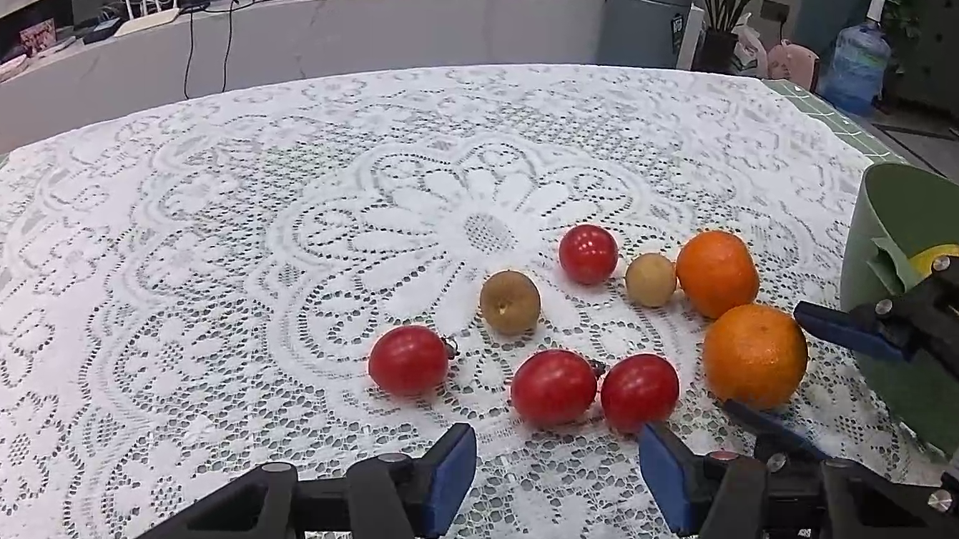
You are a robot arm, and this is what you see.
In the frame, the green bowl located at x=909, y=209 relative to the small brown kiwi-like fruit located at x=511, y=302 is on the right.
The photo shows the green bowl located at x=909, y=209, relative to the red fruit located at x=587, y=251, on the right.
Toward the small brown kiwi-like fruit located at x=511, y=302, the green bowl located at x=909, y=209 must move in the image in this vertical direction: down.
